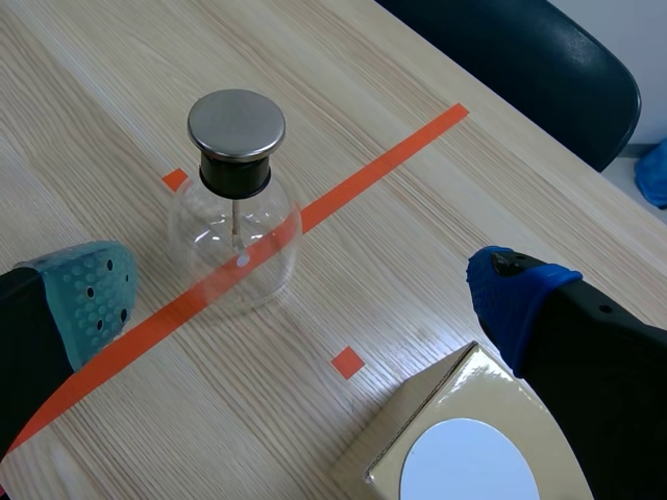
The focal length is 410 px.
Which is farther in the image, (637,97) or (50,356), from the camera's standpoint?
(637,97)

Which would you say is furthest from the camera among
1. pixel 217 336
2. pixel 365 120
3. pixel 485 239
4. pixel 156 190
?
pixel 365 120

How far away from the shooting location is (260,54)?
1.522 ft

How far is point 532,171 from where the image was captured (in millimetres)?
454

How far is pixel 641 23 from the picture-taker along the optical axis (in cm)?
106.6

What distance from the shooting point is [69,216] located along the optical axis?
12.92 inches

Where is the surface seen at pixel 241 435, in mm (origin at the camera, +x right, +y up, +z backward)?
(-67, -129, -277)

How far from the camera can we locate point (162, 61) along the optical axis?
43.0cm

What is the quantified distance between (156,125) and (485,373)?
35.7cm

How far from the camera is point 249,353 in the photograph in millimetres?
304

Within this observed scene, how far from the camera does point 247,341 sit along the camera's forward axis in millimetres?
308

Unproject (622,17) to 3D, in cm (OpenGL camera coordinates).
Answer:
(73.9, 60.3, -104.7)

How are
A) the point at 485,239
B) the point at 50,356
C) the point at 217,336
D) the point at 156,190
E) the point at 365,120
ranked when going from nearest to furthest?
1. the point at 50,356
2. the point at 217,336
3. the point at 156,190
4. the point at 485,239
5. the point at 365,120

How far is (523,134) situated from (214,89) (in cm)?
35.7

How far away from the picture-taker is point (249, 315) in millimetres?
317

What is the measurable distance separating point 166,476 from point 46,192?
0.247 metres

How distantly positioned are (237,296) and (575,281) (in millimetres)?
252

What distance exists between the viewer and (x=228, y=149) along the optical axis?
197 mm

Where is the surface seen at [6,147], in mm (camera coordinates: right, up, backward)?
(-288, 87, -348)

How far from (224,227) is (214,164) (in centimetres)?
5.0

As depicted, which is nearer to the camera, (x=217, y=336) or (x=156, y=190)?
(x=217, y=336)

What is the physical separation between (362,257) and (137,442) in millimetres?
216

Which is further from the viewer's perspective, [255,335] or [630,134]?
[630,134]
